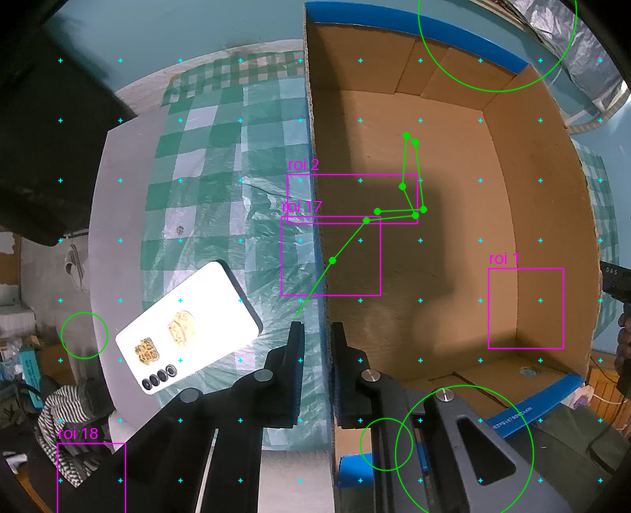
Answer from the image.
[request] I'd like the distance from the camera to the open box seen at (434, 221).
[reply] About 19.8 cm
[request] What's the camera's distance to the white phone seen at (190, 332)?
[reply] About 18.9 cm
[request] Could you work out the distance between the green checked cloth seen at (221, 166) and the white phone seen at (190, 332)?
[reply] About 15.3 cm
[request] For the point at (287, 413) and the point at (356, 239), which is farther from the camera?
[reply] The point at (356, 239)
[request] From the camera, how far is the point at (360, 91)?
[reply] About 20.3 cm
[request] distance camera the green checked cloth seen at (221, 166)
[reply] About 20.0 cm
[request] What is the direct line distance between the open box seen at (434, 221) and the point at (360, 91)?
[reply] About 15.5 cm
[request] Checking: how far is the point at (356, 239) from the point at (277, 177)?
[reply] About 8.7 cm
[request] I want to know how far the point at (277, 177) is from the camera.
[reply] About 20.0 cm
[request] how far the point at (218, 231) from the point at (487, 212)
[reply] About 26.1 cm
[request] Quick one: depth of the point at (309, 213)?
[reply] About 19.9 cm
